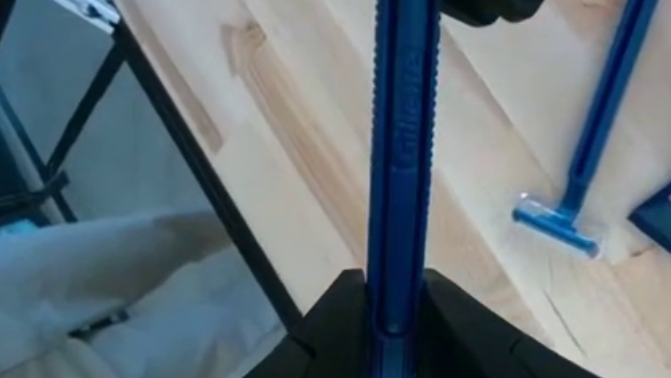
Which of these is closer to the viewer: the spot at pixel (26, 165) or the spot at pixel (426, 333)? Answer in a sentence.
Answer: The spot at pixel (426, 333) sits closer.
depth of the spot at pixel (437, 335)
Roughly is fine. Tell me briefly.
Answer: Approximately 8 centimeters.
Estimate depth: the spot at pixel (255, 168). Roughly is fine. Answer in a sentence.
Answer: It's 35 centimeters away.
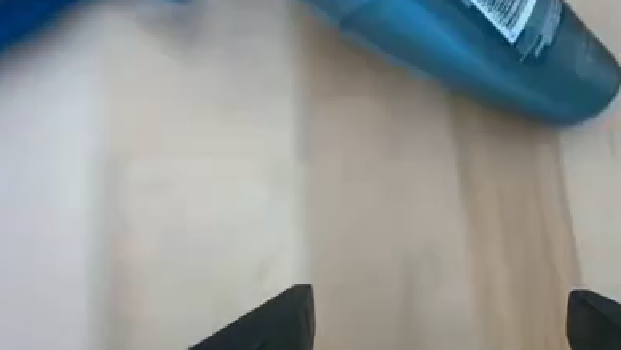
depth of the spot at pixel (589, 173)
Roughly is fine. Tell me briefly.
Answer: Approximately 15 centimeters.
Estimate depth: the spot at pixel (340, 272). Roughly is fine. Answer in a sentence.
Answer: It's 13 centimeters away.
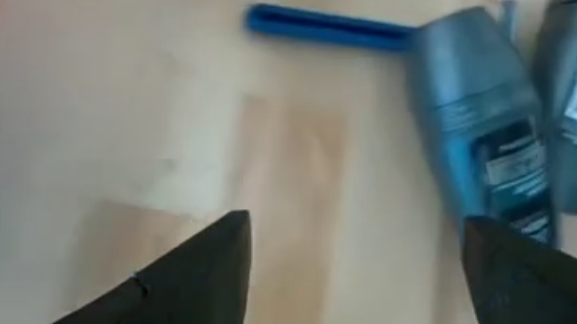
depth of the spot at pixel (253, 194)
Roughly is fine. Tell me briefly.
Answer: Approximately 19 centimeters.
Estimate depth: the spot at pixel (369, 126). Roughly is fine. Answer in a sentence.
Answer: It's 21 centimeters away.
